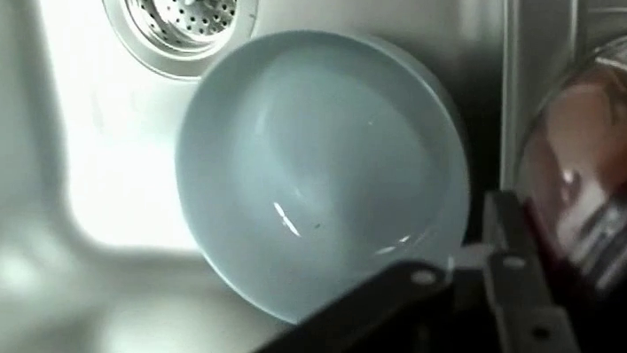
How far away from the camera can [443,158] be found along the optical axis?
1.259 ft

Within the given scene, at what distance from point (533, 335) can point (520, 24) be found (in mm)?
161

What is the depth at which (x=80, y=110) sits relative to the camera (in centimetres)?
49.5

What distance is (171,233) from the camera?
494mm

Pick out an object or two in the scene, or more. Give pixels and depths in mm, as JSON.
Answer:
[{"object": "pale blue bowl", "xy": [325, 166], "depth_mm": 430}]

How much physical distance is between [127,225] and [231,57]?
174 millimetres

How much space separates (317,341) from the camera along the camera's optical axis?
0.105 metres

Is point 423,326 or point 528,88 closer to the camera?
point 423,326

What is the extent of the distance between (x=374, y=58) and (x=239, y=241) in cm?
14.9

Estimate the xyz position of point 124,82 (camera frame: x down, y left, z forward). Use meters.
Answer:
(-0.065, 0.130, 0.477)

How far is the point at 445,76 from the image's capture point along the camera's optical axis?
0.393 metres

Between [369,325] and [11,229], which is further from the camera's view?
[11,229]

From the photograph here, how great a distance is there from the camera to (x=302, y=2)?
1.354 ft

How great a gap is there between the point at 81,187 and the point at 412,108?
26.6 cm

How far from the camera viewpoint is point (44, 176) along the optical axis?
505 millimetres

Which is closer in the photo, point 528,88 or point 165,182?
point 528,88

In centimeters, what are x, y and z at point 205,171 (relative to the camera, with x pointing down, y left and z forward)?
(-0.3, 7.0, 44.1)

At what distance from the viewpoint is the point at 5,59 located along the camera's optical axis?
47.1 cm
